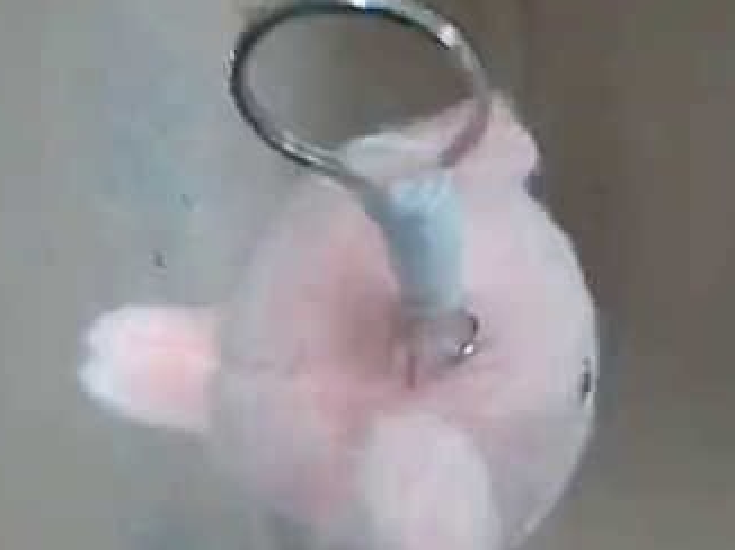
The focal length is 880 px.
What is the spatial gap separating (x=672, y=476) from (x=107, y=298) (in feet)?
1.03

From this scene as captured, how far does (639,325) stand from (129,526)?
0.28 metres

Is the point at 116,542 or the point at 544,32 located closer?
the point at 544,32

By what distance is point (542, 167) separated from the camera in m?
0.43

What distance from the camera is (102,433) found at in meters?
0.45

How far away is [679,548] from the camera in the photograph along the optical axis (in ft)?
1.56

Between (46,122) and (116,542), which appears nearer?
(46,122)

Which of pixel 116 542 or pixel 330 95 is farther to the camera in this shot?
pixel 116 542

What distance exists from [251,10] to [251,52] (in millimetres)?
19

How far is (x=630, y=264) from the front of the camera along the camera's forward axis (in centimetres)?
44.6

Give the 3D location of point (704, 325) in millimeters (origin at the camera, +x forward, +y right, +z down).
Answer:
(453, 182, 27)

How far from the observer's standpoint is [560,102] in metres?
0.43

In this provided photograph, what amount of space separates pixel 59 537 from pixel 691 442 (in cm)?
33.7

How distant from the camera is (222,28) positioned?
41.7 cm

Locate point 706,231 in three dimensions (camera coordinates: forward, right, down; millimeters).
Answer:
(445, 179, -24)

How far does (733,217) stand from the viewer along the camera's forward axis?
0.44 meters

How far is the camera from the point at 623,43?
0.43 meters

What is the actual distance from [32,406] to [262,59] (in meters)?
0.20

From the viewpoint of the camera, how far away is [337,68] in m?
0.42

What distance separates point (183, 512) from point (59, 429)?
0.07 meters

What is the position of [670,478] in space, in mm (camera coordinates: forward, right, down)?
(468, 170, 115)
